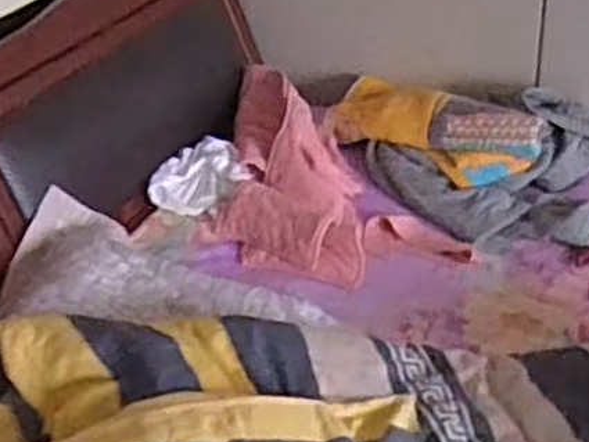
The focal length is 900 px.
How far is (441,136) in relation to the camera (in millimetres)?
1443

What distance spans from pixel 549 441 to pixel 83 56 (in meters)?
0.82

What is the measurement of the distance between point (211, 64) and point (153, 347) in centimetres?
76.3

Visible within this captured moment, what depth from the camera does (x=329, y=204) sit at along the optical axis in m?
1.38

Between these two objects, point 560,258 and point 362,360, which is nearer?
point 362,360

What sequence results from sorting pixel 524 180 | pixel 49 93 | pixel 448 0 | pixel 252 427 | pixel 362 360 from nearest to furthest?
pixel 252 427 → pixel 362 360 → pixel 49 93 → pixel 524 180 → pixel 448 0

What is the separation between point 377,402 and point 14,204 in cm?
56.1

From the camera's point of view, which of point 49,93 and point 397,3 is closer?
point 49,93

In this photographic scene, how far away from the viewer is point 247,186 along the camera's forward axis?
4.567 ft

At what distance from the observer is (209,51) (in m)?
1.56

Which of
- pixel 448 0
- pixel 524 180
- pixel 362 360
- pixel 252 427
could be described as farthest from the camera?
pixel 448 0

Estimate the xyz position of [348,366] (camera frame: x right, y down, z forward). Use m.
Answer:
(0.060, 0.162, 1.007)

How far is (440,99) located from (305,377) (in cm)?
68.1

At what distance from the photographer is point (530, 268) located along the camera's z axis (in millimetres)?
1285

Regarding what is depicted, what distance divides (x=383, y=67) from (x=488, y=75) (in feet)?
0.66

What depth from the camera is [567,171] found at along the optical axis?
1.45 m

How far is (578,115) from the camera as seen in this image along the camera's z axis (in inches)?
57.25

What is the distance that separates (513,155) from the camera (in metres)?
1.41

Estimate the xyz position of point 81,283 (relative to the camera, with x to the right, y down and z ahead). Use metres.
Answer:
(-0.259, 0.076, 1.083)

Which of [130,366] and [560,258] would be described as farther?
[560,258]

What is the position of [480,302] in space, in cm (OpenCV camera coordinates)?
(25.1, 11.0, 123.0)

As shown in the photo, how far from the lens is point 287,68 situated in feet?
5.58

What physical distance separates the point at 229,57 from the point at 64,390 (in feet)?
2.81
